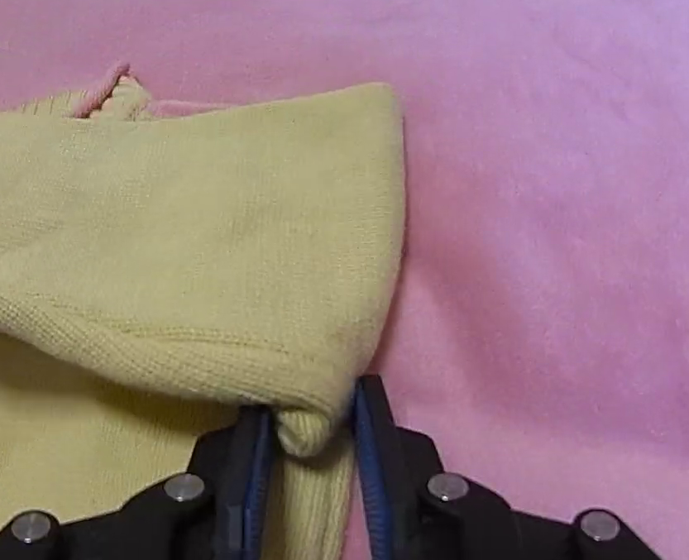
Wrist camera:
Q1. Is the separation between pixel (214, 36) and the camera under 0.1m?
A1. no

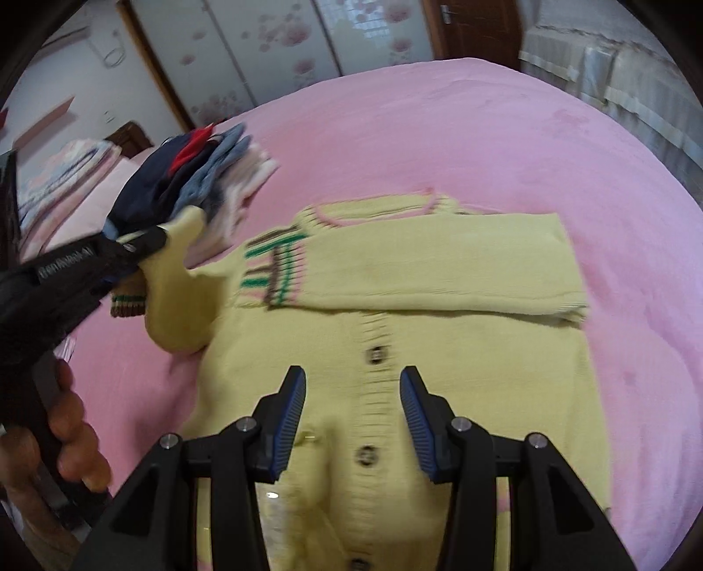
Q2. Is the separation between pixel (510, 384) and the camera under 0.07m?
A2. no

